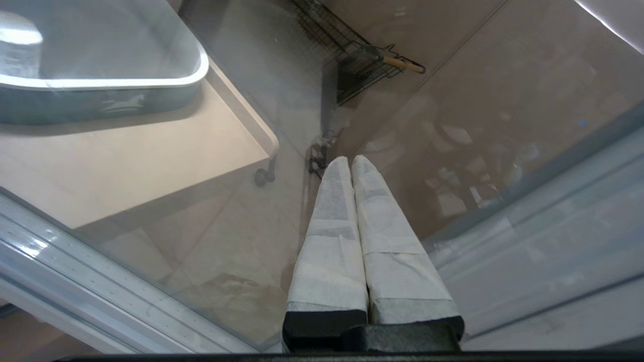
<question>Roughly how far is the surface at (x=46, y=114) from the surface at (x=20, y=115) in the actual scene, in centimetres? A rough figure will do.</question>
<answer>approximately 2 centimetres</answer>
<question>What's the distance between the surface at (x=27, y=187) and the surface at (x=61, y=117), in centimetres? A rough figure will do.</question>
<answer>approximately 10 centimetres</answer>
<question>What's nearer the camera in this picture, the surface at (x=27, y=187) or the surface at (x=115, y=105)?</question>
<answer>the surface at (x=27, y=187)</answer>
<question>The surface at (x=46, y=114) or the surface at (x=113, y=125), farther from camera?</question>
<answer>the surface at (x=113, y=125)</answer>
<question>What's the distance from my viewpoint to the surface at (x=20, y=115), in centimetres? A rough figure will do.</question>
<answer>approximately 36 centimetres</answer>
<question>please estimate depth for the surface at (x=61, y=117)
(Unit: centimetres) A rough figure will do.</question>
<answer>approximately 39 centimetres</answer>
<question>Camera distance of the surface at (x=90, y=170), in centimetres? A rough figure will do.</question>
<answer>approximately 38 centimetres</answer>
